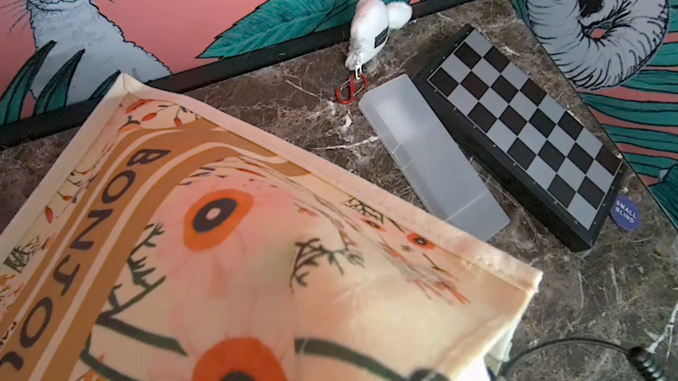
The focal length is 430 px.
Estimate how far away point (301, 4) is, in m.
0.532
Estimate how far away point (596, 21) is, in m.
0.658
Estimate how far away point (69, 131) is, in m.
0.436
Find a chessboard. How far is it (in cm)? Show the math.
Position in the image: (552, 163)
Edge pixels: (440, 60), (607, 214)
Size in pixels = sqrt((607 - 440)^2 + (214 - 60)^2) = 227 px
True size ≈ 27.5 cm
Depth = focal length * true size / size in pixels = 430 * 27.5 / 227 = 52.1 cm
